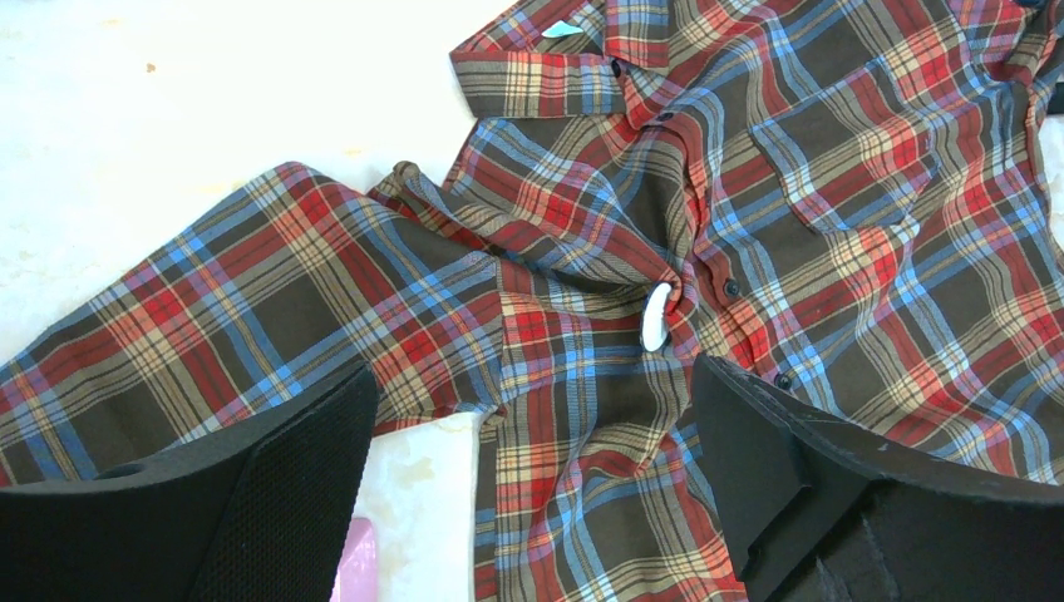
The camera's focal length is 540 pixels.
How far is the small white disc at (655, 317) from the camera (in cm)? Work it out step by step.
Physical size ≈ 4.2 cm
Edges: (653, 352), (659, 282)
Size in pixels = √((659 − 653)² + (352 − 282)²) = 70 px
Distance from the camera = focal length × physical size ÷ size in pixels = 540 × 4.2 ÷ 70 = 32.4 cm
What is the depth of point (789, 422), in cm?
9.8
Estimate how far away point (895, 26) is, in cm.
40.5
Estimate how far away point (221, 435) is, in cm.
8.9
